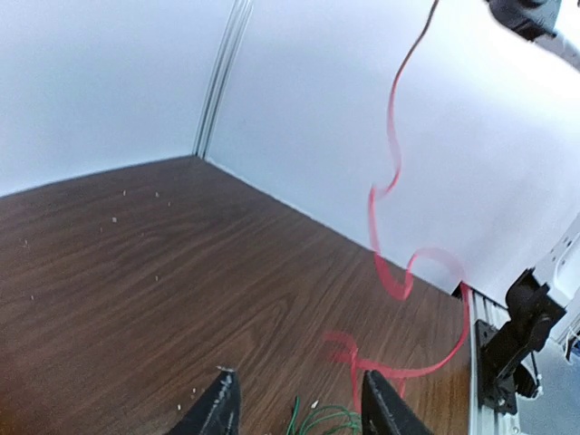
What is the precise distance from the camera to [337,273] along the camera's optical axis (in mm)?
472

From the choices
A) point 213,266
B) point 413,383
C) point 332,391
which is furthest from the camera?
point 213,266

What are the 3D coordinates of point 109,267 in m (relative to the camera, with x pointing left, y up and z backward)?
(0.223, -0.049, -0.311)

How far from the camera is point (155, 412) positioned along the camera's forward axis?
0.20 metres

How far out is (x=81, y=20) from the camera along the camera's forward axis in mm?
325

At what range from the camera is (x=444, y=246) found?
57.4cm

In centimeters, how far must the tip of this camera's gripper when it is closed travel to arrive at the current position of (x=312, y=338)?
25.2

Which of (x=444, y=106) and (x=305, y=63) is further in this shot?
(x=305, y=63)

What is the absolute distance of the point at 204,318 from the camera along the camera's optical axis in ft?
1.00

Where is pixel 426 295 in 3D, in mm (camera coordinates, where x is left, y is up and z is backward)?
(-228, -123, -499)

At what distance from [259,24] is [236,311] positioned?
0.63 meters

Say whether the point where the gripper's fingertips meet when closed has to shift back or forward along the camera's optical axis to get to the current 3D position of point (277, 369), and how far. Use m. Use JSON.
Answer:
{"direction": "forward", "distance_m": 0.188}

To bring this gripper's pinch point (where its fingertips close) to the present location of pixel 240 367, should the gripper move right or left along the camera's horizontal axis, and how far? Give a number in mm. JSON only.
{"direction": "left", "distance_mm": 56}

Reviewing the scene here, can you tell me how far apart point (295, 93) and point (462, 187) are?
0.40m

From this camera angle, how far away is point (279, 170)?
27.16 inches

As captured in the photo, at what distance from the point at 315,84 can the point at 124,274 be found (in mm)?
511

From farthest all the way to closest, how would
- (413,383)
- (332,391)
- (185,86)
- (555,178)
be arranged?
(185,86) → (555,178) → (413,383) → (332,391)

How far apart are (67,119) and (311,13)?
0.53 m

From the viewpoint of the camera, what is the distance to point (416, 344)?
375mm

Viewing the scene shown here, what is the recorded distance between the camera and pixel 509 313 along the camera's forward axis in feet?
1.14

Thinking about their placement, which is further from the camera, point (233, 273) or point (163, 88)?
point (163, 88)

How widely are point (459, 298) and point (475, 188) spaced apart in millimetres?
231

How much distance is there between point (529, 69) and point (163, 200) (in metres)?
0.70

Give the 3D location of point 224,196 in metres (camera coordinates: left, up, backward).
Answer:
(0.141, 0.058, -0.571)

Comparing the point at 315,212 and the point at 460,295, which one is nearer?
the point at 460,295

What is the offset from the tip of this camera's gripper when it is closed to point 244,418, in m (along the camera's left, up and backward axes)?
(0.047, -0.110, -0.129)

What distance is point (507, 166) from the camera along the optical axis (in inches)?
18.65
